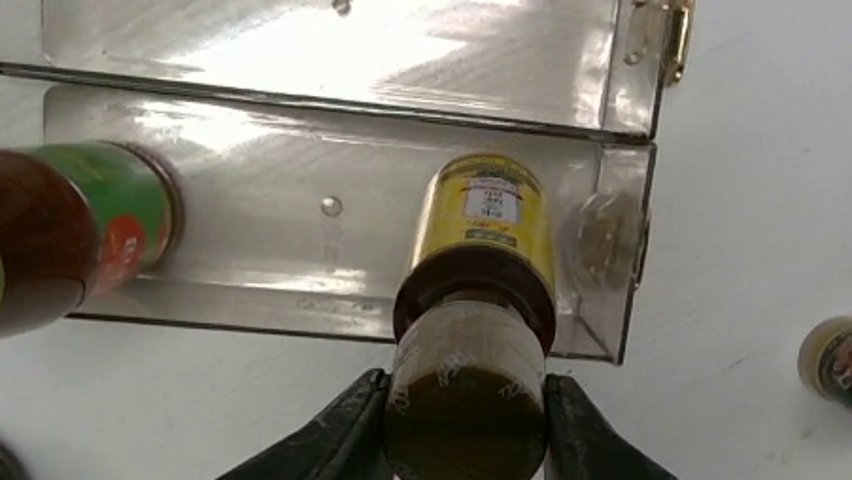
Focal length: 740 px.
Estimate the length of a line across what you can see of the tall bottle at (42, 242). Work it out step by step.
Actual span ~ 5.2 cm
Endpoints: (35, 147), (48, 322)
Apparent span = sqrt((48 - 35)**2 + (322 - 147)**2) = 175 px
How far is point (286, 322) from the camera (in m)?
0.311
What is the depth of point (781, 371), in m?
0.346
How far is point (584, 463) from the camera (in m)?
0.096
